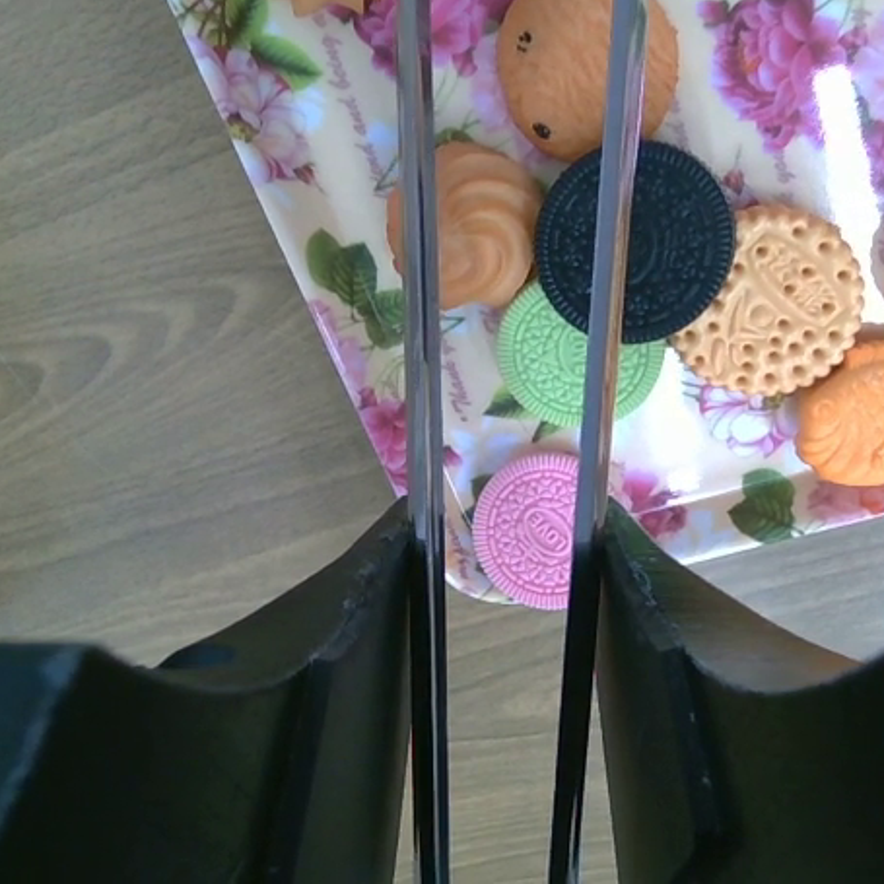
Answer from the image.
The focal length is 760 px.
On which side of the gripper does the flowered tray at (855, 76) appear in the picture, right or left? -> Right
Answer left or right: which side of the black cookie at (679, 261) is the hand on in the photo? -> Left
Is the flowered tray at (855, 76) found to the left or right of the pink cookie at (523, 513) in this wrist-cam image? -> Right
Toward the flowered tray at (855, 76), does the black cookie at (679, 261) need to move up or down in the image? -> Up
In the image, to move the flowered tray at (855, 76) to the pink cookie at (523, 513), is the direction down or up? -> Down
